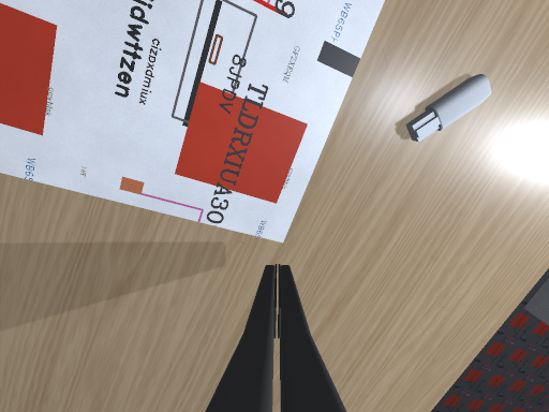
Say which is more distant from the camera: the point at (537, 364) or the plug at (449, 107).
=> point at (537, 364)
Say which is more distant from the camera: the point at (365, 381) or the point at (272, 200).
=> point at (365, 381)
Say which is more distant from the camera: the point at (468, 60) or the point at (535, 329).
=> point at (535, 329)
Please report the distance between the lens and the point at (282, 163). (in mm) Digits only.
=> 176
